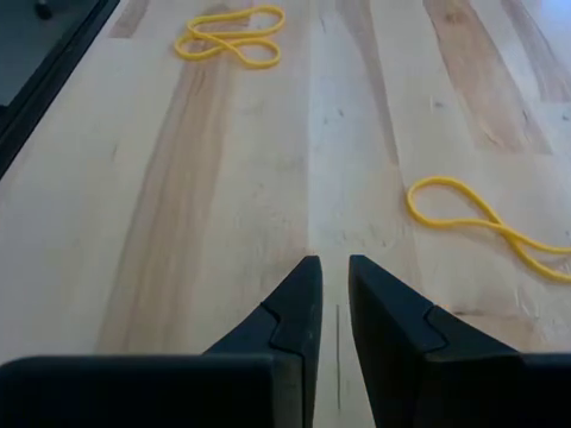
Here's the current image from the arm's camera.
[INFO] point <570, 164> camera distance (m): 0.197
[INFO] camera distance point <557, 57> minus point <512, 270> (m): 0.103
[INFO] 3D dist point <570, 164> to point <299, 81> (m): 0.157
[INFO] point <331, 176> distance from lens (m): 0.187
